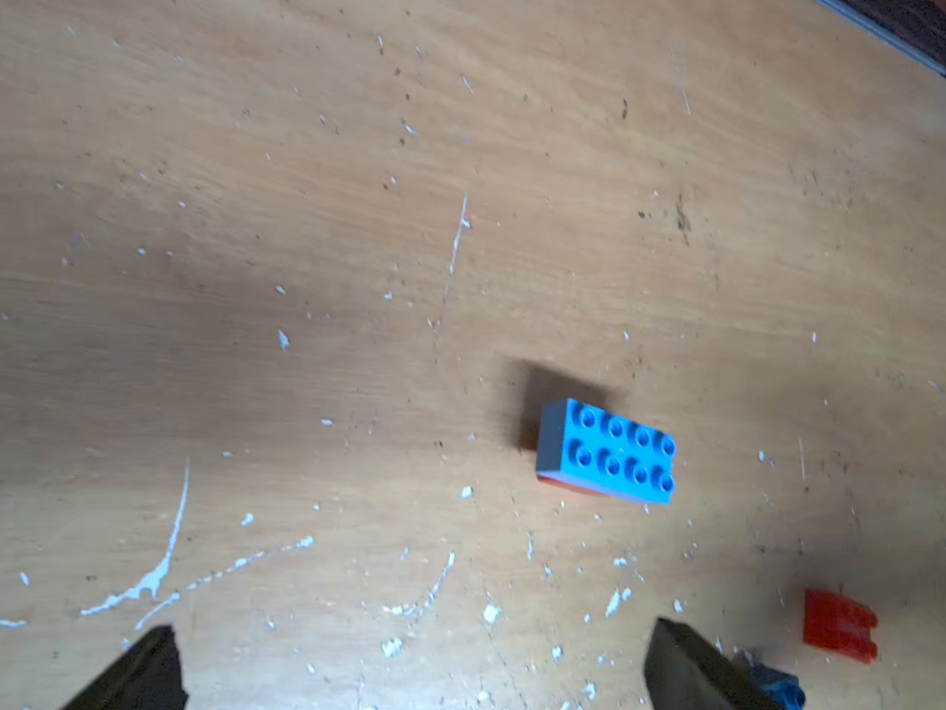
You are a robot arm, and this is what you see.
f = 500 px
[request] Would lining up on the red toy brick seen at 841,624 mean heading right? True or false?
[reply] True
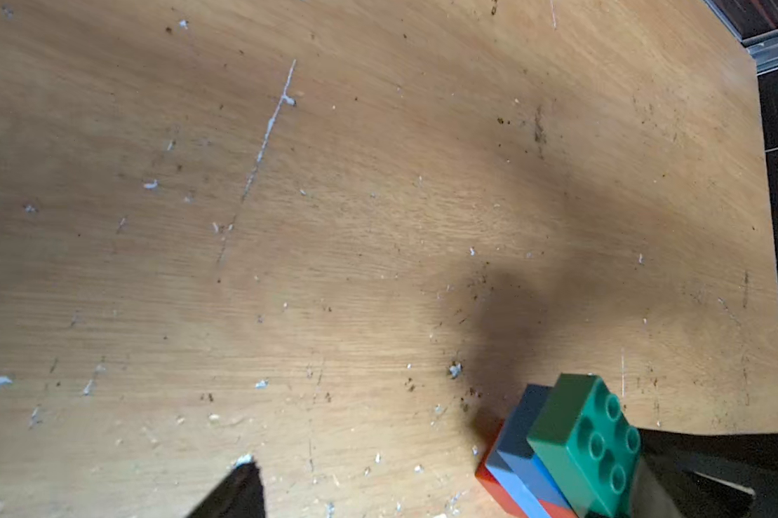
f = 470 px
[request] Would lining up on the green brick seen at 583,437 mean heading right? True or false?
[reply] True
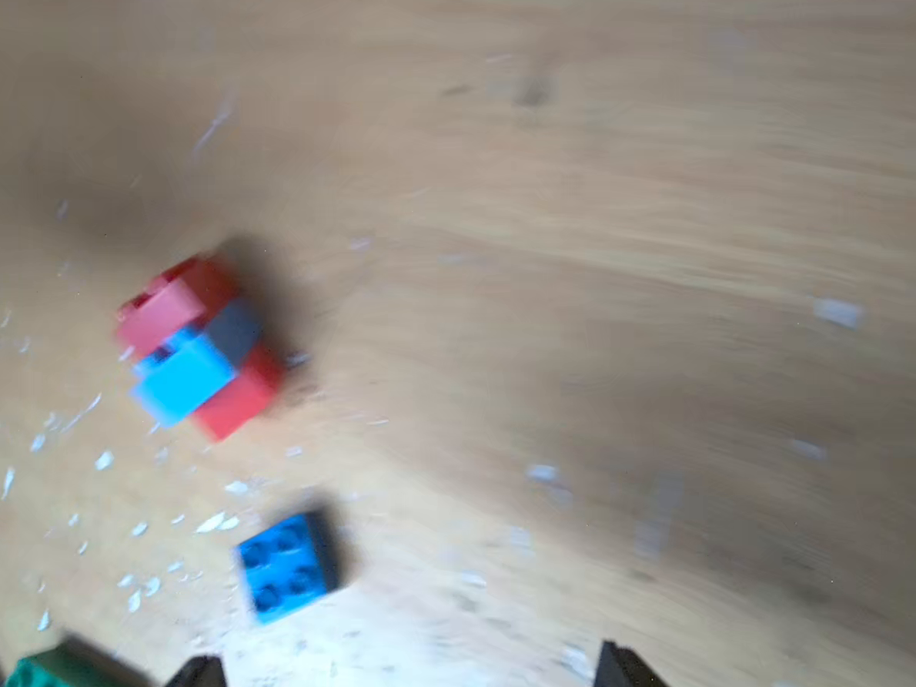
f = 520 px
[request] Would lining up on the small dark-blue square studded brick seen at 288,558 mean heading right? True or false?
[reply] False
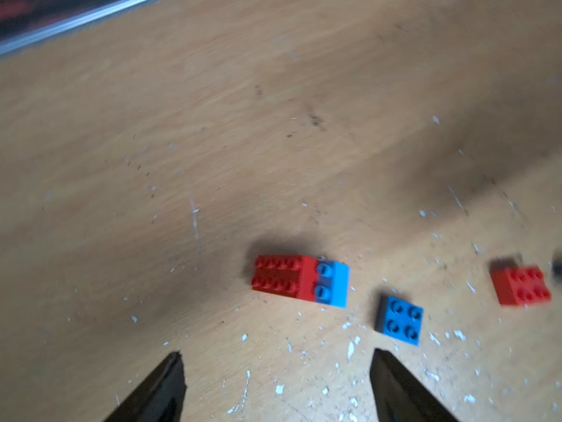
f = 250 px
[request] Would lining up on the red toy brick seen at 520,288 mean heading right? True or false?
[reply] True
